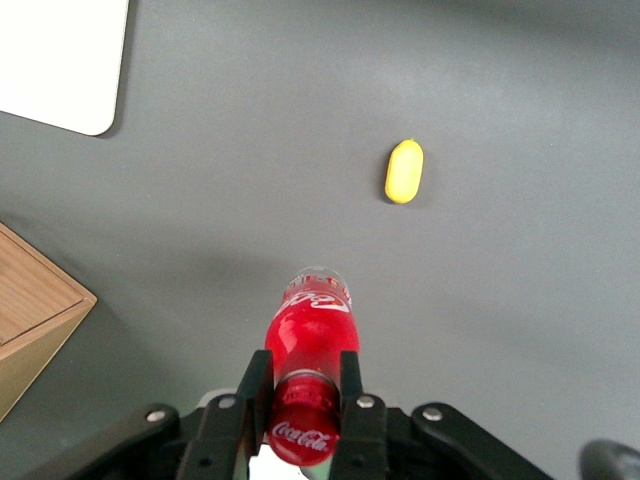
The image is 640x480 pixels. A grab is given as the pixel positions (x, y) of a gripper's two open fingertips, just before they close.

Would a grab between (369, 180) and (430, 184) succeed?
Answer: Yes

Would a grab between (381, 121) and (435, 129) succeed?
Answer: No

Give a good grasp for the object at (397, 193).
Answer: [[379, 168], [424, 174]]

